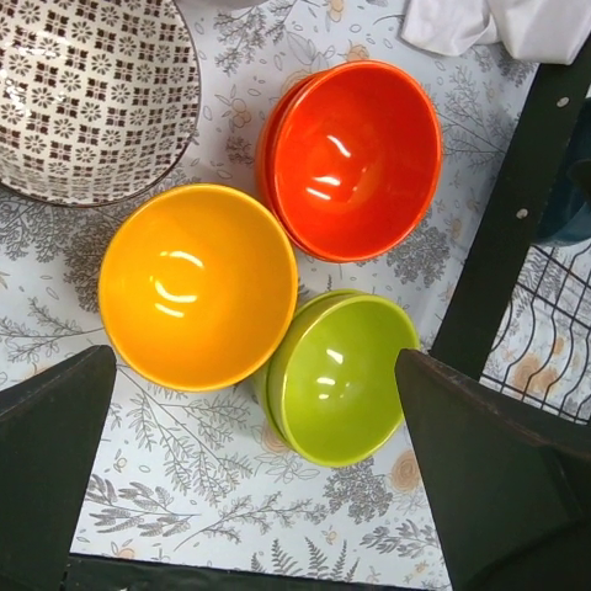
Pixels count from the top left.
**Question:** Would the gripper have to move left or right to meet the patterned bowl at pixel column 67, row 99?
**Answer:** Pretty sure it's left.

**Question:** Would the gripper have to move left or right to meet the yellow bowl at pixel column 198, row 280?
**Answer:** Pretty sure it's left.

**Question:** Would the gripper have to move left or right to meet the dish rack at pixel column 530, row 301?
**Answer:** Pretty sure it's right.

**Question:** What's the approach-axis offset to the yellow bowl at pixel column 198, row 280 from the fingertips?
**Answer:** Close to 11.4 centimetres.

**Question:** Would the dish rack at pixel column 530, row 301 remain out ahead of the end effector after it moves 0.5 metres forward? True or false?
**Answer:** false

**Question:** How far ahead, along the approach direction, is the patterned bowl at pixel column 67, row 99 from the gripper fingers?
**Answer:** 15.0 centimetres.

